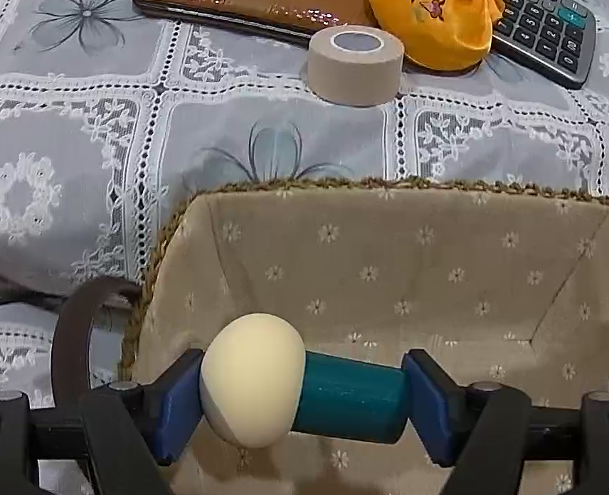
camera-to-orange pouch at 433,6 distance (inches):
10
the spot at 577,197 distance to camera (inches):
10
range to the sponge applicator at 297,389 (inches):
5
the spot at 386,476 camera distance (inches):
9
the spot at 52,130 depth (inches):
10
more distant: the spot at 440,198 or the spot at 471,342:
spot at 471,342
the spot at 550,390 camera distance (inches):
11
